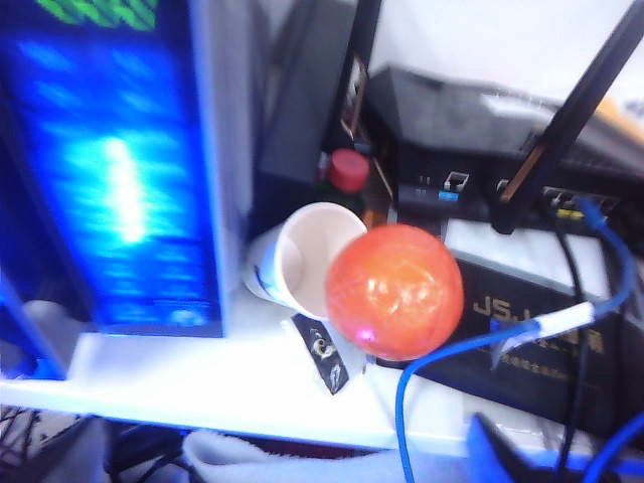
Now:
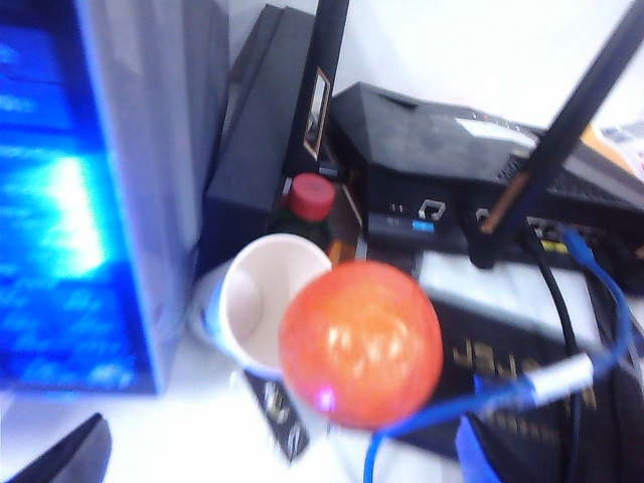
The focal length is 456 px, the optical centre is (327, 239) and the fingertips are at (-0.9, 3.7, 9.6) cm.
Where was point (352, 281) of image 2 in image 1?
[387, 240]
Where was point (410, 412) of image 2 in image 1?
[435, 346]
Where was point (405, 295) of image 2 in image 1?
[432, 252]
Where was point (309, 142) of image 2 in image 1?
[345, 121]
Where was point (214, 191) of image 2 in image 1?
[264, 166]
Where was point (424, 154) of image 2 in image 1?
[449, 131]
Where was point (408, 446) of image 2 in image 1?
[432, 384]
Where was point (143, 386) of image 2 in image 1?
[212, 327]
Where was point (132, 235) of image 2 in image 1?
[217, 201]
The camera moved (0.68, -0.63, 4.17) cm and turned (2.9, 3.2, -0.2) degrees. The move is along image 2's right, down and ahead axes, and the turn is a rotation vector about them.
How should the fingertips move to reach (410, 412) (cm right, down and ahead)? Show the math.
In image 1: (435, 346)
Lens distortion: small
Without the rotation = (435, 346) rotated by (-2.9, -3.2, 0.2) degrees = (409, 370)
Disparity in y = 370 - 412 = -42 px
Pixels from centre = 370 - 239 = 131 px
Depth = (focal length × move down - pixels from centre × move ahead) / disparity = (456 × (-0.63) - 131 × 4.17) / (-42) = (-287.28 - 546.27) / (-42) = -833.55 / (-42) = 19.8 cm
Right of the camera ≈ 3.5 cm
Down from the camera ≈ 7.4 cm
From the fingertips = (right, down, depth) - fingertips = (3.5, 7.4, 19.8) - (-0.9, 3.7, 9.6) = (4.4, 3.7, 10.2) cm
Between the fingers? no
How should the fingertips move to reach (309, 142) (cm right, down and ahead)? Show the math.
In image 1: (345, 121)
Lens distortion: small, but the point shifts too little to triangulate reliably
Estimated depth ≈ 30.7 cm
Right of the camera = (x - centre x) × depth / focal length = (309 - 327) × 30.7 / 456 = -1.2 cm
Down from the camera = (y - centre y) × depth / focal length = (142 - 239) × 30.7 / 456 = -6.5 cm
From the fingertips = (right, down, depth) - fingertips = (-1.2, -6.5, 30.7) - (-0.9, 3.7, 9.6) = (-0.3, -10.2, 21.1) cm
Between the fingers? no
